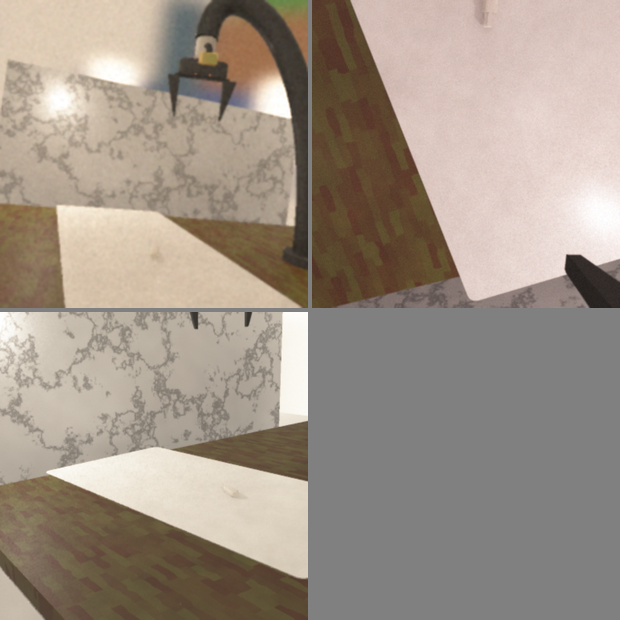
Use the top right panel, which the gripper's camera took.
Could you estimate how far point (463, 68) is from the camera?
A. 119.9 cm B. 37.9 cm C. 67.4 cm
B.

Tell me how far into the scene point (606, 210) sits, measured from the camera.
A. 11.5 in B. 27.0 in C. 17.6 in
C.

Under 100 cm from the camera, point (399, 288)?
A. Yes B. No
A.

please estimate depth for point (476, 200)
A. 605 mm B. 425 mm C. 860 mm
B.

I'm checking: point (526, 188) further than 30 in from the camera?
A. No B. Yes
A.

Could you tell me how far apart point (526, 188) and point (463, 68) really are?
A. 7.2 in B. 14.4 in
A.

